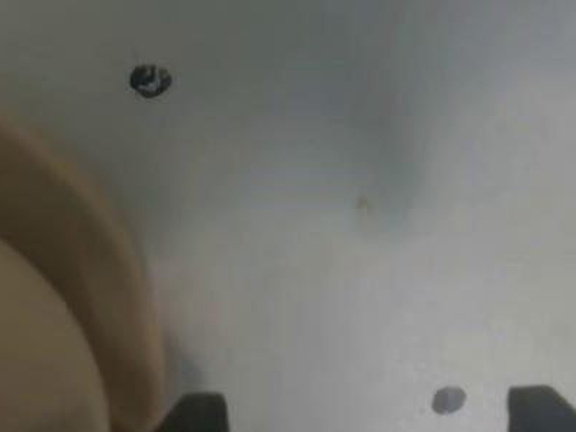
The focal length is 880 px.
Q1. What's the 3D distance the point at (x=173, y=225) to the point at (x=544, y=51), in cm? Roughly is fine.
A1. Straight line: 8 cm.

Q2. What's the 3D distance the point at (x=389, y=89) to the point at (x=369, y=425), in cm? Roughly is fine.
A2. Straight line: 7 cm.

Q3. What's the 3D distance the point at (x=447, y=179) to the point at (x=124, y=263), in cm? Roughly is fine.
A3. Straight line: 6 cm.

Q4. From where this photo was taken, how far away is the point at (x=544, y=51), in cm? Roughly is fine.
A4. Looks like 16 cm.

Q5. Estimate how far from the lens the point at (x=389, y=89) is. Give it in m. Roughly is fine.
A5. Approximately 0.16 m.

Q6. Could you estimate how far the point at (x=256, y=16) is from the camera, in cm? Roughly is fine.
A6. It's 16 cm away.

